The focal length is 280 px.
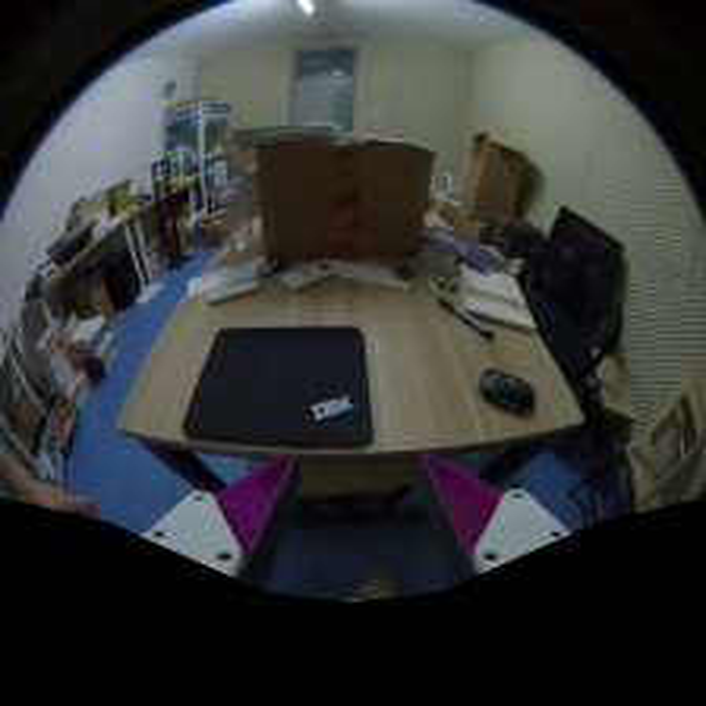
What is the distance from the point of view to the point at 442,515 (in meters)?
0.100

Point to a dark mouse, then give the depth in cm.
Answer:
(509,392), 36.0 cm

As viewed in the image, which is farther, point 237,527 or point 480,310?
point 480,310

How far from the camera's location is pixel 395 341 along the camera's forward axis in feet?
1.511

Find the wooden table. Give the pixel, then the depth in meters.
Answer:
(411,395), 0.382 meters

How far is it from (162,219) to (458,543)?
2901 mm

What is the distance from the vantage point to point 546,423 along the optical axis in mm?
346

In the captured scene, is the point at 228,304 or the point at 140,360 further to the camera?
the point at 140,360

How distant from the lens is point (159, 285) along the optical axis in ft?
6.308

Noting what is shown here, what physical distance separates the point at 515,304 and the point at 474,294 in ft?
0.364

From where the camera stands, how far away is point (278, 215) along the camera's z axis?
0.572 metres

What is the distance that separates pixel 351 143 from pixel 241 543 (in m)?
0.659

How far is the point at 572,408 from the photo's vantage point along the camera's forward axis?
36.6 cm

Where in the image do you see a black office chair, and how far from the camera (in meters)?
(575, 278), 0.994 meters

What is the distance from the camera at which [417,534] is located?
2.677 ft

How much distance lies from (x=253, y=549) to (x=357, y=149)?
659 millimetres

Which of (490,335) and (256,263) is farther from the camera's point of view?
(256,263)

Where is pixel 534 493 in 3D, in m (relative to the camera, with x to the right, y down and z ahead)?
(0.782, 0.611, 0.875)

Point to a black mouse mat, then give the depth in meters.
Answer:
(282,382), 0.380 meters

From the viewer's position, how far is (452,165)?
291.7 centimetres

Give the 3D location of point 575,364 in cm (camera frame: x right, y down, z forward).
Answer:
(88.7, 4.7, 83.1)

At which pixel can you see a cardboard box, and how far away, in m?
[341, 196], 0.562 m
